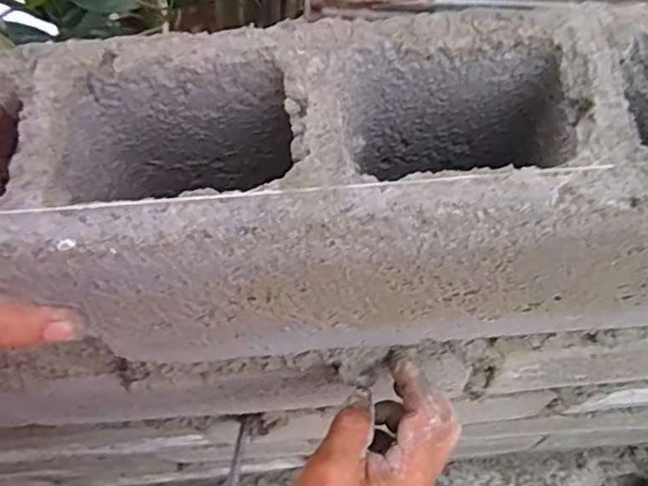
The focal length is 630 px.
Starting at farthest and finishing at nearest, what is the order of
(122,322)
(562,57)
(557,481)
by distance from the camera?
(557,481)
(122,322)
(562,57)

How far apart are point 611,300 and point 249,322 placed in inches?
7.97

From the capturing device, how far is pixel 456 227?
0.785ft

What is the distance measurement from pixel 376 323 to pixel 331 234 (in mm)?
131

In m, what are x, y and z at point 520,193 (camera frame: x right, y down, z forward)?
(0.075, -0.019, 0.232)

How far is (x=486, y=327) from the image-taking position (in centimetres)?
38.2

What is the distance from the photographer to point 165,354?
0.400 m

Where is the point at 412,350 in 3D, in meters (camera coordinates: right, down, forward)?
(0.061, 0.073, 0.423)

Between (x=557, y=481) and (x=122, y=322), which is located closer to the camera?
(x=122, y=322)

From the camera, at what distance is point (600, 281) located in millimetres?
311

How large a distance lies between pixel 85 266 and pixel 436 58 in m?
0.164

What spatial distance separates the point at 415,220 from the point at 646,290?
17.1cm

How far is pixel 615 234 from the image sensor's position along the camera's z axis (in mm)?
250

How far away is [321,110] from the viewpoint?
252 millimetres

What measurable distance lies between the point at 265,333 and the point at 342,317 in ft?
0.169

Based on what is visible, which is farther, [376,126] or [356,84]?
[376,126]

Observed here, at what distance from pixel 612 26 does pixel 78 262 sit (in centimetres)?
23.4

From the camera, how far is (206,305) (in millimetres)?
315

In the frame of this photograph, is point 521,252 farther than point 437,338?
No

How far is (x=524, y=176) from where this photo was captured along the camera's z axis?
234 mm

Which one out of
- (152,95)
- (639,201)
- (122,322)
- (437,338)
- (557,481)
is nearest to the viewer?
(639,201)

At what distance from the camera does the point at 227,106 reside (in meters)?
0.293

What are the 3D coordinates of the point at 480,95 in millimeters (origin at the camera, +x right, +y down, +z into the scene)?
(73, -68, 288)
